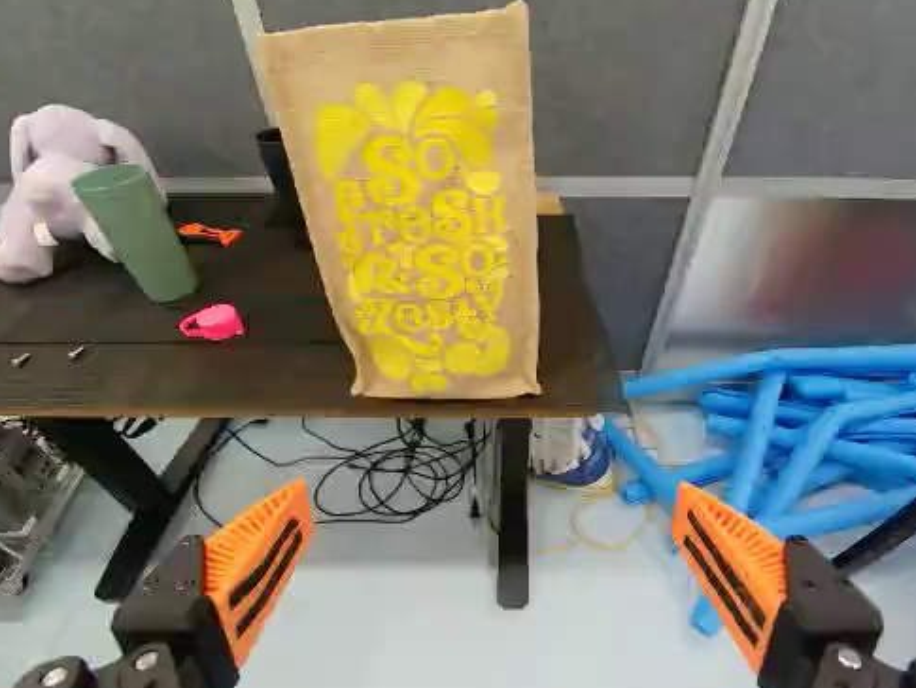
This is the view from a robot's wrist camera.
[request] bigger irl: the bag at (403, 114) or the green cup?
[reply] the bag
[request] left or right: which way does the green cup go to reach the bag at (403, 114)?
[reply] right
[request] Measured from the camera, is the plush toy closer or farther than the bag at (403, 114)?
[reply] farther
[request] Considering the location of the plush toy at (57, 142), what displacement along the camera's left/right, up/down and forward/back would the green cup at (121, 195) need to reach it? Report lengths in mm.
[reply] 238 mm left, then 160 mm up, then 153 mm forward
